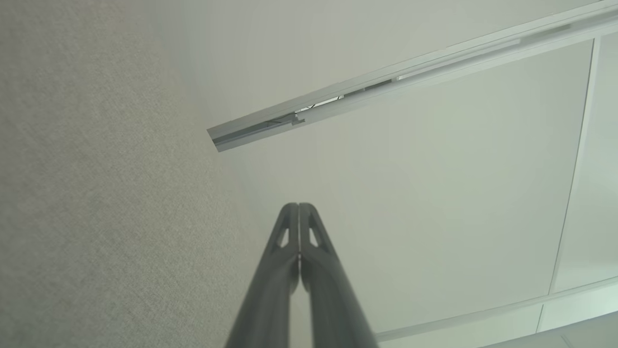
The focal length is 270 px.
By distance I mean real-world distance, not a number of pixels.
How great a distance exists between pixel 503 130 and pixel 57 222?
2.713 ft

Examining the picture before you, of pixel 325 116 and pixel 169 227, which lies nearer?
pixel 169 227

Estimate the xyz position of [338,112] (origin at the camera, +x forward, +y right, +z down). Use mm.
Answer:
(656, 70, -143)

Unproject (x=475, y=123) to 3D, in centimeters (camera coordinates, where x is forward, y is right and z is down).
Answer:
(66.8, 40.2, -12.2)

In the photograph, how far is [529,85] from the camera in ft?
2.08

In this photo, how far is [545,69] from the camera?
62.1 cm

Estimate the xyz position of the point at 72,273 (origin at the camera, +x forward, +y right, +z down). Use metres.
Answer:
(0.144, -0.135, 0.057)

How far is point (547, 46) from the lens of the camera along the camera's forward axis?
1.963 feet

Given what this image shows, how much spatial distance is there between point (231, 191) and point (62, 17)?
26.2cm

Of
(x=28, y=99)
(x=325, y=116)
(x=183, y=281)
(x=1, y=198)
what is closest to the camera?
(x=1, y=198)

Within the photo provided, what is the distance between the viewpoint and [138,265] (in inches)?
7.48

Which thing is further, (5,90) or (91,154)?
(91,154)

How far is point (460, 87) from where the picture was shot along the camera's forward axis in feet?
2.09

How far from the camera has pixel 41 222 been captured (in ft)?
0.45

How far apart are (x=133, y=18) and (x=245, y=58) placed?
319mm

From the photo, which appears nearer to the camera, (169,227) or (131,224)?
(131,224)

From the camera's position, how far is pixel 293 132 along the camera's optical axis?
0.67m

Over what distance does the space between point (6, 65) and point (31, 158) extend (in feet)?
0.18

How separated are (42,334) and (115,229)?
0.07m

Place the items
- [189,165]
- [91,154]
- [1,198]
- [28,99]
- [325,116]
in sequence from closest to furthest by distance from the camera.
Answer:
[1,198] → [28,99] → [91,154] → [189,165] → [325,116]

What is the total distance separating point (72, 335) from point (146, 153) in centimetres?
14.8

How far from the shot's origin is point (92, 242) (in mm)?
162

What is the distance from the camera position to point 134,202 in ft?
0.67
